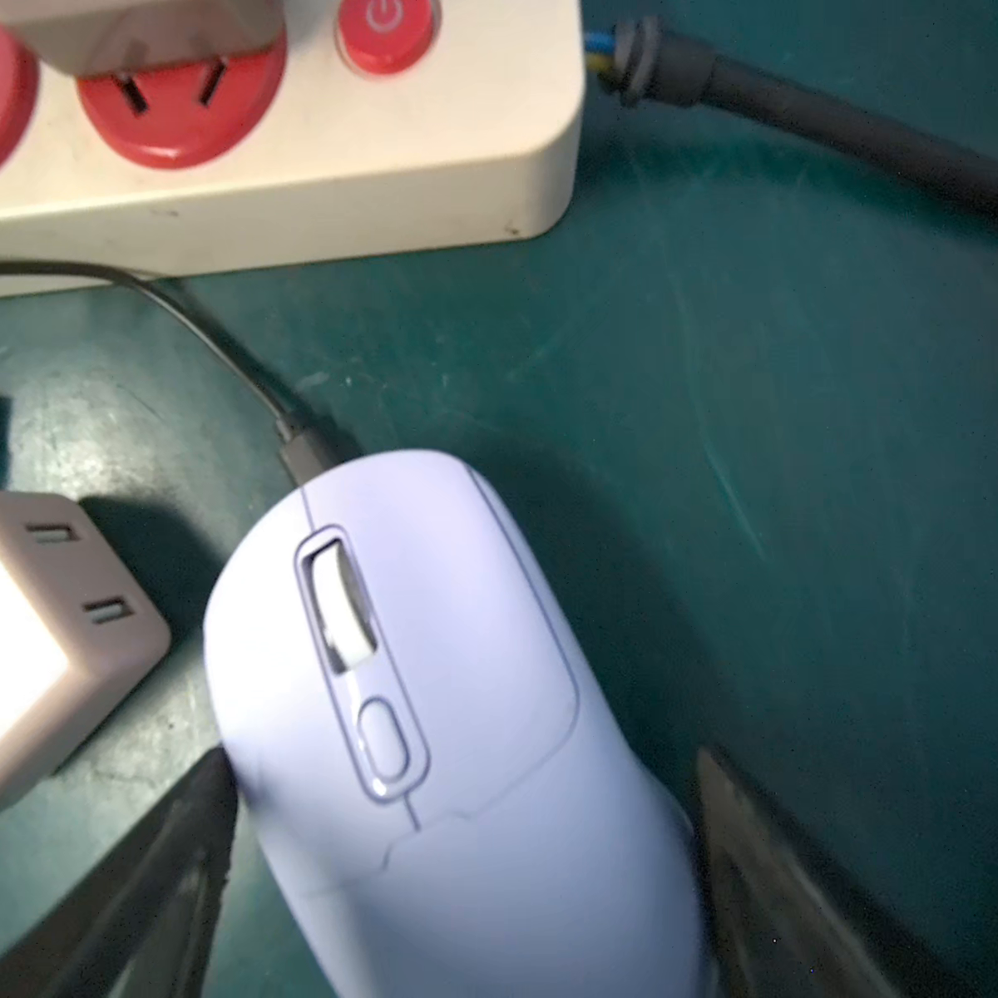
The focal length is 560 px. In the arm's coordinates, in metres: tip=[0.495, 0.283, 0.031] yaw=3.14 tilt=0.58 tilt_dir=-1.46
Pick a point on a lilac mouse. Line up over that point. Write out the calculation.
Lilac mouse: at (429, 692)
Where the gripper would land: (452, 795)
Gap right in the image ≈ -0.002 m
Gap up in the image ≈ 0.020 m
Image right, in the arm's axes = (cos(yaw), sin(yaw)) = (cos(3.14), sin(3.14)) = (-1.000, 0.002)
Image up, in the arm's axes = (-sin(yaw), cos(yaw)) = (-0.002, -1.000)
Move = gap right × image right + gap up × image up = -0.002 × (-1.000, 0.002) + 0.020 × (-0.002, -1.000) = (0.002, -0.020) m
Target = tip + move = (0.495, 0.283) + (0.002, -0.020) = (0.497, 0.263) m
Length of the move = √(0.002² + (-0.020)²) = 0.02010 m
Already lined up (within 0.02 m)? 0.02010 ≥ 0.02, so no
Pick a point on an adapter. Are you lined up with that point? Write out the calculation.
Adapter: at (136, 35)
Where the gripper would land: (452, 795)
Gap right in the image ≈ -0.049 m
Gap up in the image ≈ 0.113 m
Image right, in the arm's axes = (cos(yaw), sin(yaw)) = (cos(3.14), sin(3.14)) = (-1.000, 0.002)
Image up, in the arm's axes = (-sin(yaw), cos(yaw)) = (-0.002, -1.000)
Move = gap right × image right + gap up × image up = -0.049 × (-1.000, 0.002) + 0.113 × (-0.002, -1.000) = (0.049, -0.113) m
Target = tip + move = (0.495, 0.283) + (0.049, -0.113) = (0.544, 0.170) m
Length of the move = √(0.049² + (-0.113)²) = 0.123 m
Lined up (within 0.02 m)? 0.123 ≥ 0.02, so no
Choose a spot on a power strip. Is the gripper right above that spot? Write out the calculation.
Power strip: at (205, 217)
Where the gripper would land: (452, 795)
Gap right in the image ≈ -0.046 m
Gap up in the image ≈ 0.095 m
Image right, in the arm's axes = (cos(yaw), sin(yaw)) = (cos(3.14), sin(3.14)) = (-1.000, 0.002)
Image up, in the arm's axes = (-sin(yaw), cos(yaw)) = (-0.002, -1.000)
Move = gap right × image right + gap up × image up = -0.046 × (-1.000, 0.002) + 0.095 × (-0.002, -1.000) = (0.046, -0.095) m
Target = tip + move = (0.495, 0.283) + (0.046, -0.095) = (0.541, 0.188) m
Length of the move = √(0.046² + (-0.095)²) = 0.106 m
Lined up (within 0.02 m)? 0.106 ≥ 0.02, so no
